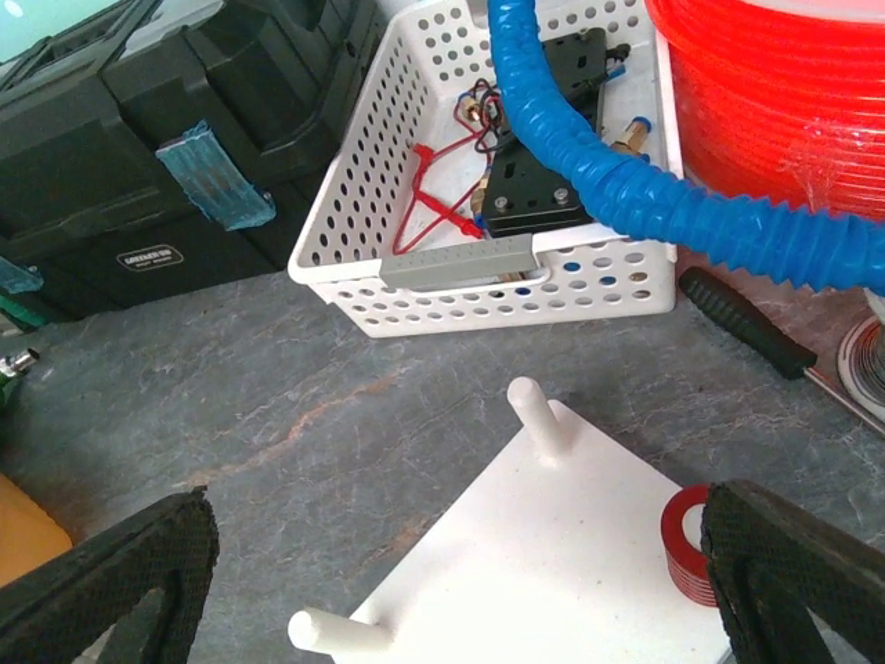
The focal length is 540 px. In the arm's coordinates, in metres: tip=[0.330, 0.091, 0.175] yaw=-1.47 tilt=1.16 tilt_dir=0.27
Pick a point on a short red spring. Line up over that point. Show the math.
Short red spring: pixel (683, 544)
Spot straight below the gripper: (588, 638)
Gap right in the image ≈ 0.041 m
Gap up in the image ≈ 0.017 m
Image right, in the arm's axes = (cos(yaw), sin(yaw)) = (cos(-1.47), sin(-1.47)) = (0.101, -0.995)
Image up, in the arm's axes = (-sin(yaw), cos(yaw)) = (0.995, 0.101)
Move = gap right * image right + gap up * image up = 0.041 * (0.101, -0.995) + 0.017 * (0.995, 0.101) = (0.021, -0.039) m
Target = tip + move = (0.330, 0.091) + (0.021, -0.039) = (0.351, 0.052) m
Length of the move = sqrt(0.021^2 + (-0.039)^2) = 0.044 m
Already lined up (within 0.02 m)? 0.044 >= 0.02, so no
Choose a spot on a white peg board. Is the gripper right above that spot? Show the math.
White peg board: pixel (553, 554)
Spot straight below the gripper: (588, 638)
Gap right in the image ≈ -0.010 m
Gap up in the image ≈ 0.032 m
Image right, in the arm's axes = (cos(yaw), sin(yaw)) = (cos(-1.47), sin(-1.47)) = (0.101, -0.995)
Image up, in the arm's axes = (-sin(yaw), cos(yaw)) = (0.995, 0.101)
Move = gap right * image right + gap up * image up = -0.010 * (0.101, -0.995) + 0.032 * (0.995, 0.101) = (0.031, 0.013) m
Target = tip + move = (0.330, 0.091) + (0.031, 0.013) = (0.361, 0.104) m
Length of the move = sqrt(0.031^2 + 0.013^2) = 0.034 m
Lined up (within 0.02 m)? 0.034 >= 0.02, so no
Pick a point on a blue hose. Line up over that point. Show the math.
Blue hose: pixel (622, 180)
Spot straight below the gripper: (588, 638)
Gap right in the image ≈ 0.051 m
Gap up in the image ≈ 0.140 m
Image right, in the arm's axes = (cos(yaw), sin(yaw)) = (cos(-1.47), sin(-1.47)) = (0.101, -0.995)
Image up, in the arm's axes = (-sin(yaw), cos(yaw)) = (0.995, 0.101)
Move = gap right * image right + gap up * image up = 0.051 * (0.101, -0.995) + 0.140 * (0.995, 0.101) = (0.144, -0.037) m
Target = tip + move = (0.330, 0.091) + (0.144, -0.037) = (0.474, 0.054) m
Length of the move = sqrt(0.144^2 + (-0.037)^2) = 0.149 m
Already lined up (within 0.02 m)? 0.149 >= 0.02, so no
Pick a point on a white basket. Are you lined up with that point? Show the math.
White basket: pixel (484, 263)
Spot straight below the gripper: (588, 638)
Gap right in the image ≈ -0.014 m
Gap up in the image ≈ 0.144 m
Image right, in the arm's axes = (cos(yaw), sin(yaw)) = (cos(-1.47), sin(-1.47)) = (0.101, -0.995)
Image up, in the arm's axes = (-sin(yaw), cos(yaw)) = (0.995, 0.101)
Move = gap right * image right + gap up * image up = -0.014 * (0.101, -0.995) + 0.144 * (0.995, 0.101) = (0.142, 0.028) m
Target = tip + move = (0.330, 0.091) + (0.142, 0.028) = (0.472, 0.119) m
Length of the move = sqrt(0.142^2 + 0.028^2) = 0.145 m
Lined up (within 0.02 m)? 0.145 >= 0.02, so no
